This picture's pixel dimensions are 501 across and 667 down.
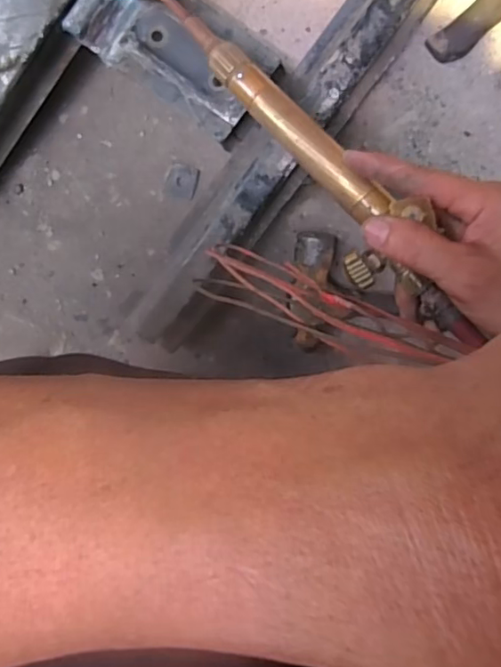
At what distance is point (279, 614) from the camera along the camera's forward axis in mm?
107

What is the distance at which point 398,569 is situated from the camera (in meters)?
0.103

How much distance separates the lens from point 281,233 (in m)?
0.580

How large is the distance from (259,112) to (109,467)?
0.309 m

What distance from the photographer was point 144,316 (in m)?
0.517

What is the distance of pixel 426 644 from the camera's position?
102 mm

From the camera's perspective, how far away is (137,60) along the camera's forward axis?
44.5cm

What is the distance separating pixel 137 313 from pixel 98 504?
414mm

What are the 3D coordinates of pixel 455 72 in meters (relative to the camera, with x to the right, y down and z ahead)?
(0.211, -0.276, 0.561)

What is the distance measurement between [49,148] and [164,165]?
0.396ft

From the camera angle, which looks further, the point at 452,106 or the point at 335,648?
the point at 452,106

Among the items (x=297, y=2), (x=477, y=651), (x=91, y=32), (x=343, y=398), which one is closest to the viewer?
(x=477, y=651)

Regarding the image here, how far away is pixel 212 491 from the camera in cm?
11.4

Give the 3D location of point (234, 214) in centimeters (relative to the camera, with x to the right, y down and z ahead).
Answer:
(-1.7, -11.2, 49.6)

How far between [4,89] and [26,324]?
242mm

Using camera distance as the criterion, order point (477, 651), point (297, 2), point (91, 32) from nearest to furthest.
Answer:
point (477, 651), point (91, 32), point (297, 2)

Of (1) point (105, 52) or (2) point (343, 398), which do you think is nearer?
(2) point (343, 398)

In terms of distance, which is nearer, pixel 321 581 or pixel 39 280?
pixel 321 581

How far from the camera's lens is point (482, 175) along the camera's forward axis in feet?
1.958

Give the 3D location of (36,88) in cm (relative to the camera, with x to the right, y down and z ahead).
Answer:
(-19.7, -22.5, 45.2)

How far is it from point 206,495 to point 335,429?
0.028 m

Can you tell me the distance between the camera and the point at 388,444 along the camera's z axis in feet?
0.368

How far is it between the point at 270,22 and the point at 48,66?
0.233 m
